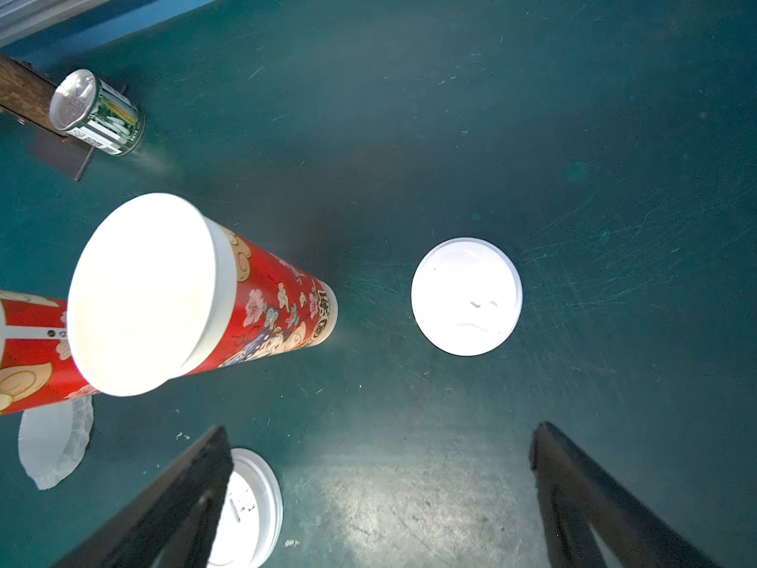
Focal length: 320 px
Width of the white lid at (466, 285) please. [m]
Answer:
0.088
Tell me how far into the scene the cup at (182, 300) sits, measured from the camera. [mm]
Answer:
144
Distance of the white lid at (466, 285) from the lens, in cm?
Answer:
26.2
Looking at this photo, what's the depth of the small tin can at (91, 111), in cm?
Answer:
37.4
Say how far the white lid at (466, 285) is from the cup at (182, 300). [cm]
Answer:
20.1
